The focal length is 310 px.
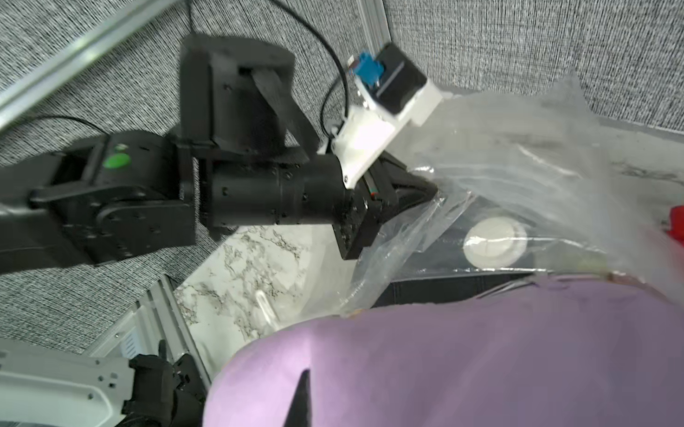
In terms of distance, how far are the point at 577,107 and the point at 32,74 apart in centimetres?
85.1

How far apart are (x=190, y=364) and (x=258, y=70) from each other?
1.699 feet

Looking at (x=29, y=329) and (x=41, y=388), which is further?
(x=29, y=329)

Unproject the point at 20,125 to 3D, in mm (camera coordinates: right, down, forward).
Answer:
(-501, -127, 461)

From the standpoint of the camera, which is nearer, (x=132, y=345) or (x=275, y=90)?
(x=275, y=90)

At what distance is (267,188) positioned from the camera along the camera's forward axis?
224 mm

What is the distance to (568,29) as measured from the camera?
0.489 meters

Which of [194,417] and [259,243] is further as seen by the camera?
[259,243]

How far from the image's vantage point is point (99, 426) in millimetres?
315

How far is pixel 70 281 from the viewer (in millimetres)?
585

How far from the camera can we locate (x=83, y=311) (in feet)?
2.034

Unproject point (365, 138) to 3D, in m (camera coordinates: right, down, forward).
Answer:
(0.017, -0.052, 0.235)

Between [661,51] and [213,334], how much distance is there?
0.778 metres

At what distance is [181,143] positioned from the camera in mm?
190

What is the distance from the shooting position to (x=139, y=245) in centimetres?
18.9

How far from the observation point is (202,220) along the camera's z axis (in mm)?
224

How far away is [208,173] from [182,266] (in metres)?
0.603
